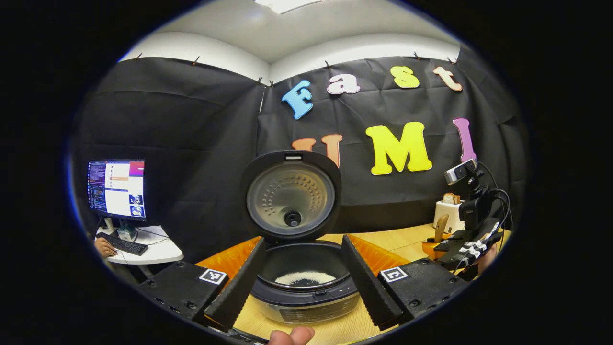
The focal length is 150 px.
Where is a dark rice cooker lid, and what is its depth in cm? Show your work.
Location: (290, 181)
Edges: (243, 198), (340, 193)
Span in pixels = sqrt((340 - 243)^2 + (198 - 193)^2) = 97 px
Physical span: about 20.9 cm
Distance from the camera = focal length * physical span / span in pixels = 150 * 20.9 / 97 = 32.3 cm
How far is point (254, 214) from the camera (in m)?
0.311
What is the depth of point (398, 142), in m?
0.630
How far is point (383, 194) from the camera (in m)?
0.669
